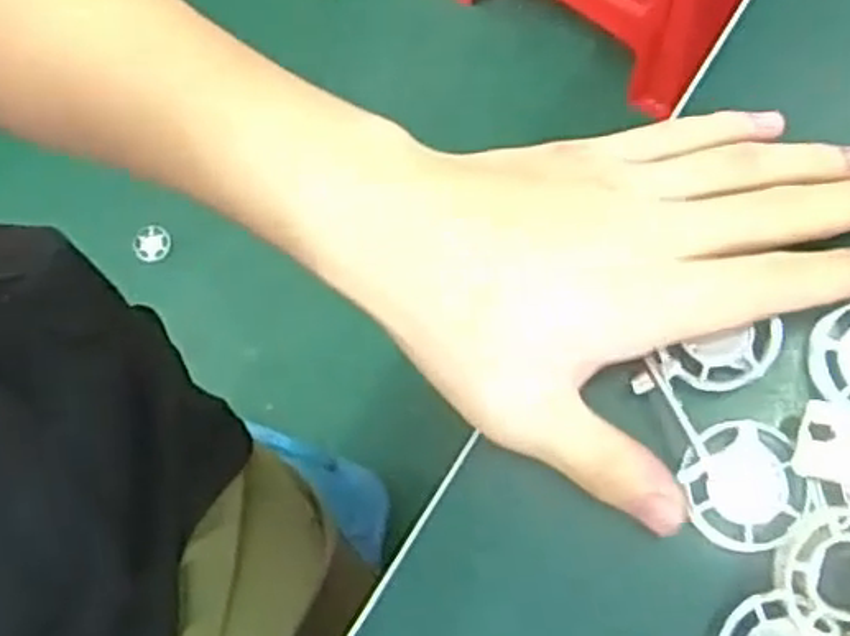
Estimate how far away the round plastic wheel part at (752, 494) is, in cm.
31.1
